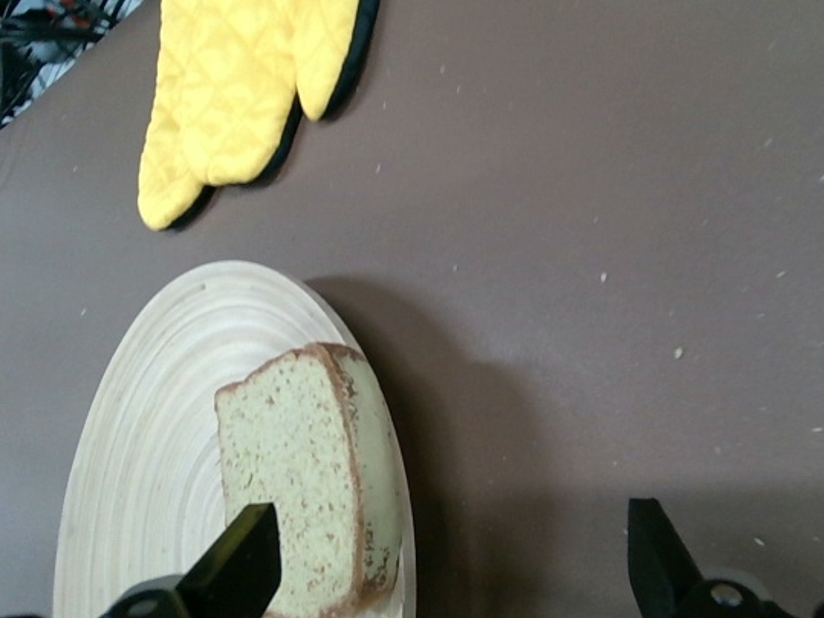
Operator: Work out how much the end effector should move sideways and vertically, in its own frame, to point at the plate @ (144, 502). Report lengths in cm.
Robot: Left: 20.4 centimeters; down: 8.8 centimeters
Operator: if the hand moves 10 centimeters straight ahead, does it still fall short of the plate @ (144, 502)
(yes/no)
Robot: Yes
